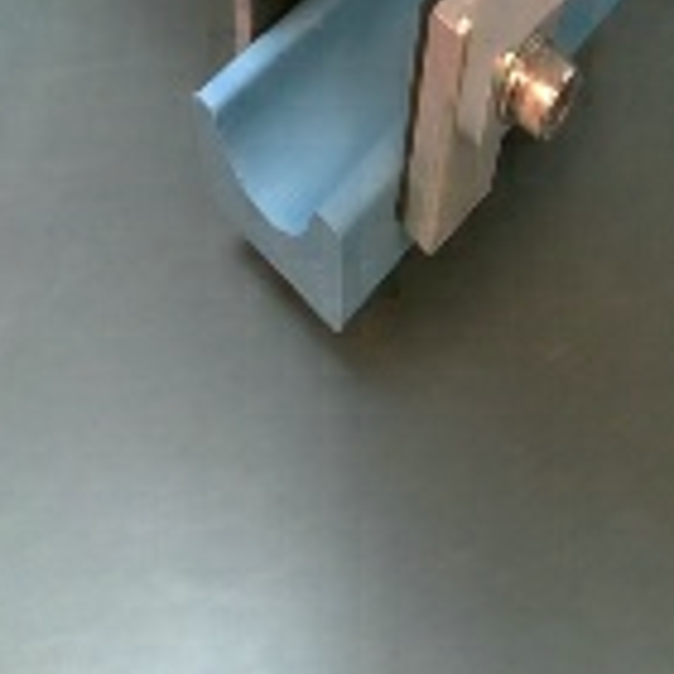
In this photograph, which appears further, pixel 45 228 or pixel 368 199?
pixel 45 228

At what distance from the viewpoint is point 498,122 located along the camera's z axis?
0.110 meters

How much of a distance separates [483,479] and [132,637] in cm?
6.8

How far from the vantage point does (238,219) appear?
146mm

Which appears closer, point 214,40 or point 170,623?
point 170,623

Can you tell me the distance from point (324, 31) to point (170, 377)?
0.061 metres

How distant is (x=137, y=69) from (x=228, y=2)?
0.030 metres

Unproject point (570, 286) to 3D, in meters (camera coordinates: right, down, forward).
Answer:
(0.050, -0.008, 0.163)

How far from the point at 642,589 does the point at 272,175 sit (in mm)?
86

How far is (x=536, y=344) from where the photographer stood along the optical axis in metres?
0.157

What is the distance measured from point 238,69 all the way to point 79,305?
58 mm

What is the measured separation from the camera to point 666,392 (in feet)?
0.499

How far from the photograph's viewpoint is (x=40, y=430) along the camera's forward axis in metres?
0.151

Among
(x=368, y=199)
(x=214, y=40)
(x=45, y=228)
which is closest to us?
(x=368, y=199)

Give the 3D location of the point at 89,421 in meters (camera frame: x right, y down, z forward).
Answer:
(-0.050, 0.013, 0.152)

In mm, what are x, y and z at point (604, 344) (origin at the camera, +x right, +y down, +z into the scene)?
(55, 1, 157)

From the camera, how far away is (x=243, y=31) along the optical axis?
0.473 ft

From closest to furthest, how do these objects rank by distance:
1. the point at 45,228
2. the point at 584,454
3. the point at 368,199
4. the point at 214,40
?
the point at 368,199
the point at 584,454
the point at 45,228
the point at 214,40

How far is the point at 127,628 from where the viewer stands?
0.444 feet

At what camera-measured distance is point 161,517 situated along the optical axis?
0.143 m

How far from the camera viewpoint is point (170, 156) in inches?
7.08

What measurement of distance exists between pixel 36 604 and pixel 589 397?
4.30 inches

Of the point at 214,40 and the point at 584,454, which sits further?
the point at 214,40
